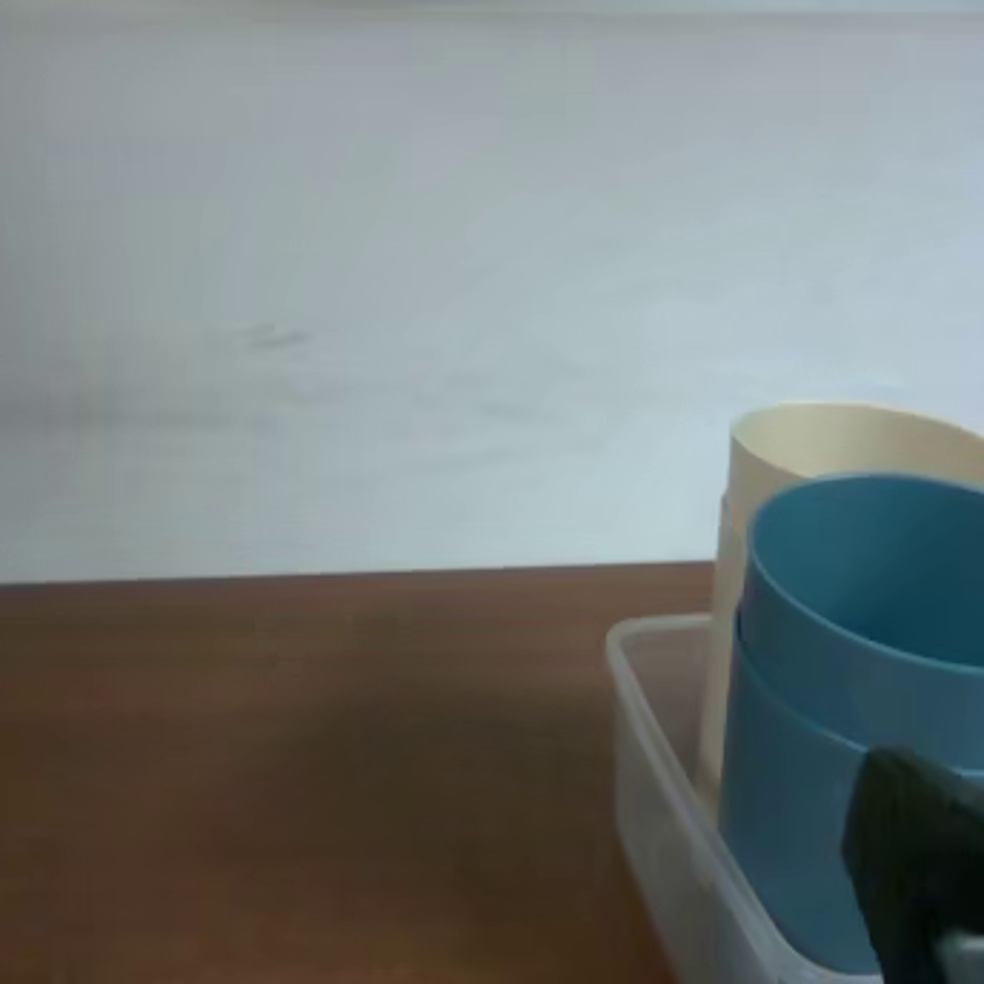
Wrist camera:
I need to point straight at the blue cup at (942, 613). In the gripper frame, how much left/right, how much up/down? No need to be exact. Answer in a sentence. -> Move 158 millimeters to the right and 87 millimeters down.
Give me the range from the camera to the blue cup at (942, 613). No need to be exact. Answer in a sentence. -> It's 275 millimeters away.
